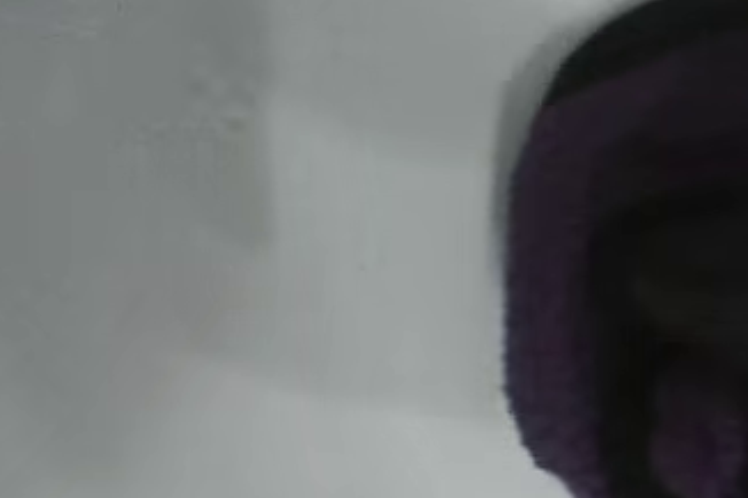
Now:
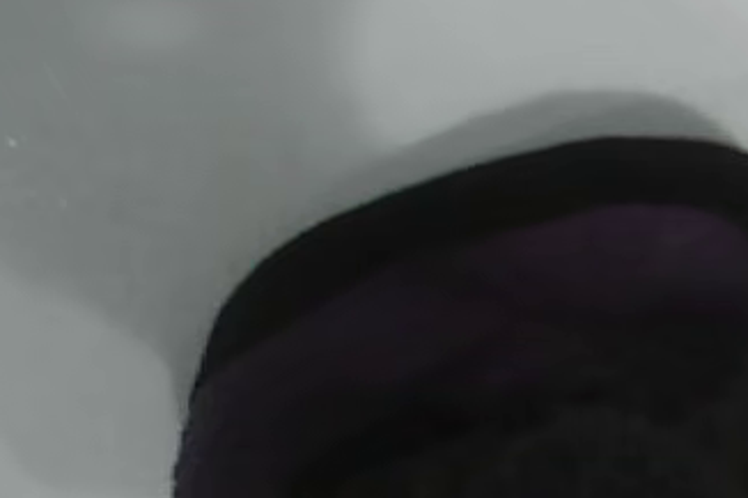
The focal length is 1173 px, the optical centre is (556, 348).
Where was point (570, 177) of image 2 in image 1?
out of view
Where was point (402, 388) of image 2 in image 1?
[714, 139]
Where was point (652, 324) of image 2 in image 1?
out of view
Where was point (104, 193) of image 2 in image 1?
out of view
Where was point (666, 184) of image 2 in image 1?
out of view
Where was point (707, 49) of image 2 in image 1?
out of view
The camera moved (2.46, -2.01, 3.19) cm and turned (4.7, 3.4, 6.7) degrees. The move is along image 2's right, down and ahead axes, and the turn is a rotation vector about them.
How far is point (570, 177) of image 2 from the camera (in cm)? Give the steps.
Same point in image 1: out of view, so can't triangulate
Depth by eye: about 12.5 cm
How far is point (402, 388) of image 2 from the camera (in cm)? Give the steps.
Same point in image 1: (714, 139)
Lens distortion: small
Corrected for the turn = (714, 139) rotated by (-4.7, -3.4, -6.7) degrees = (623, 225)
Disparity in x = 623 - 402 = 221 px
Pixels from centre = 623 - 556 = 67 px
Depth = (focal length * move right - pixels from centre * move ahead) / disparity = (1173 * 2.46 - 67 * 3.19) / 221 = (2885.58 - 213.73) / 221 = 2671.85 / 221 = 12.1 cm
